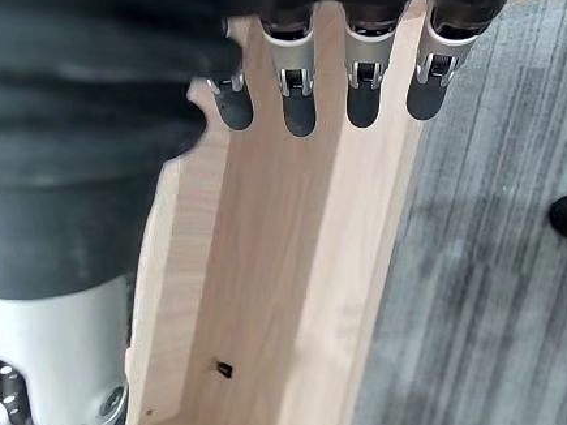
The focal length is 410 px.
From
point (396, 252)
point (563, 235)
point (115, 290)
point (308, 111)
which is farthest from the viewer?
point (396, 252)

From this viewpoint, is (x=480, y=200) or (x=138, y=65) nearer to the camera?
(x=138, y=65)

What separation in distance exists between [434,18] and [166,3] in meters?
0.088

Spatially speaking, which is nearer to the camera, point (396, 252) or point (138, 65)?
point (138, 65)

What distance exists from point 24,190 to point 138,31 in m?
0.022

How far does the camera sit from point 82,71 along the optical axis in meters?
0.044

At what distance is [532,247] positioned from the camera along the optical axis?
57.5 centimetres

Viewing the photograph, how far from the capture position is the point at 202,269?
764mm

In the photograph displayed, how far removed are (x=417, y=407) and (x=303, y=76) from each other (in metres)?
0.653

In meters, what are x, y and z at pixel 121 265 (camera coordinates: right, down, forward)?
(-0.025, 0.008, 0.063)

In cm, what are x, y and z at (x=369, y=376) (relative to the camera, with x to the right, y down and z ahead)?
(14.5, 27.6, 69.0)

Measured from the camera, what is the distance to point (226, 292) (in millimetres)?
741

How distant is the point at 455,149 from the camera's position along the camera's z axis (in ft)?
2.080

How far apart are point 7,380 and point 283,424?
2.314 ft

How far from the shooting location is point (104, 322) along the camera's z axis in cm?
6.3

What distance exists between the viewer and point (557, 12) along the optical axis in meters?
0.571

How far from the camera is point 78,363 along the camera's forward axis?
61 millimetres

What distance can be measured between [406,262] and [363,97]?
53.6cm

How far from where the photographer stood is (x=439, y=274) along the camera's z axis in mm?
638

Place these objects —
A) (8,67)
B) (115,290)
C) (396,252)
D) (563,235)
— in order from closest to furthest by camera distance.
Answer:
(8,67) < (115,290) < (563,235) < (396,252)

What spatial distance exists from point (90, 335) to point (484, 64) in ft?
2.273

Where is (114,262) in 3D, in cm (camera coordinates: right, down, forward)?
(-2.5, 0.7, 6.1)
